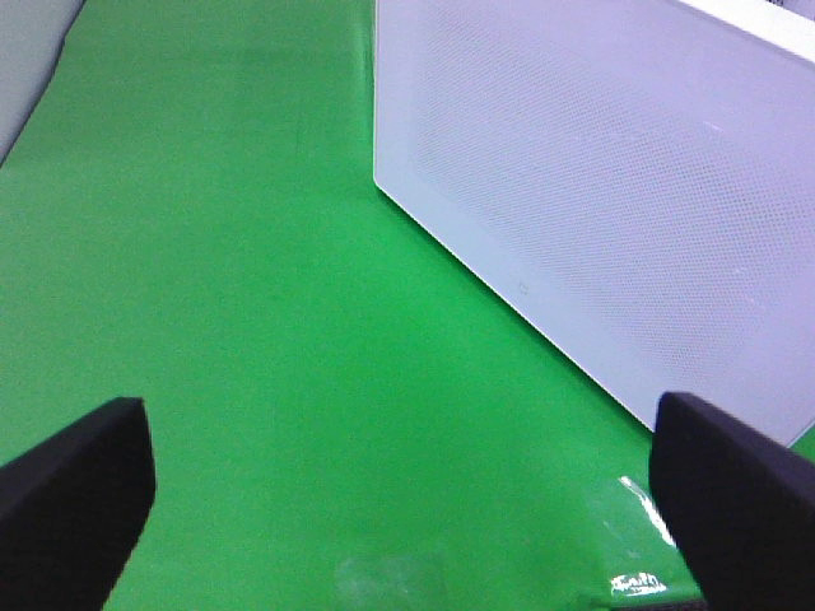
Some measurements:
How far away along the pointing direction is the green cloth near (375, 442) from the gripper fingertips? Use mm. That'd be 212 millimetres.
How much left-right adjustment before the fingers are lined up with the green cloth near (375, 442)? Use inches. It's 0.6 inches to the left.
